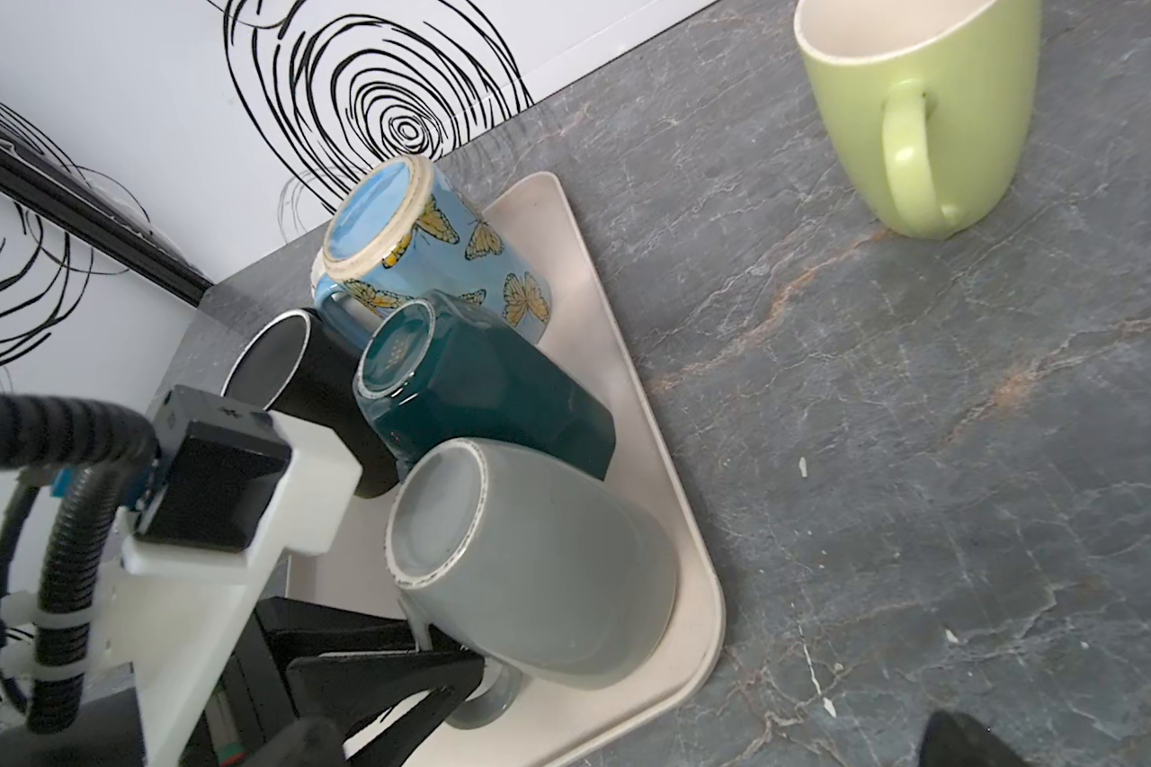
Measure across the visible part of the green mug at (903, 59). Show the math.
True size ~ 8.4 cm
Opposite edges: (802, 58), (1039, 61)
Size in pixels = sqrt((1039 - 802)**2 + (61 - 58)**2) = 237 px
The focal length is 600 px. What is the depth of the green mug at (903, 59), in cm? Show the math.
Depth = focal length * true size / size in pixels = 600 * 8.4 / 237 = 21.3 cm
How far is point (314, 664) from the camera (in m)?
0.19
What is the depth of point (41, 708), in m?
0.15
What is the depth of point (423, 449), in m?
0.25
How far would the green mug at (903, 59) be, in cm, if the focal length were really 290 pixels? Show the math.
Depth = focal length * true size / size in pixels = 290 * 8.4 / 237 = 10.3 cm
